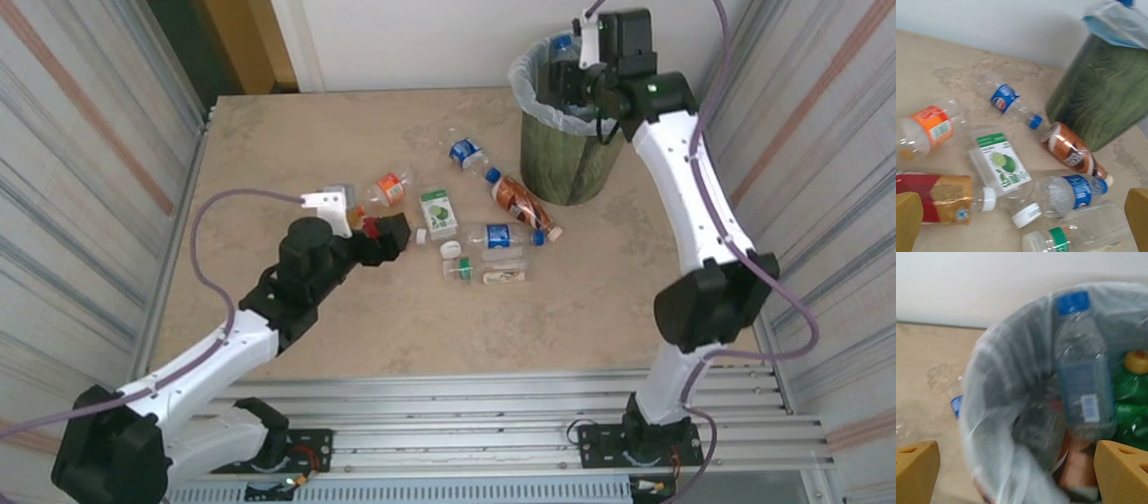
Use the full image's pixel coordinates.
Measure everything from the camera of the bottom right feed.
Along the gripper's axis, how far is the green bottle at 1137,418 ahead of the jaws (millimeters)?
Roughly 123 millimeters.
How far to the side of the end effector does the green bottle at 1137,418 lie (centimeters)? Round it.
I'd say 14 centimeters to the right.
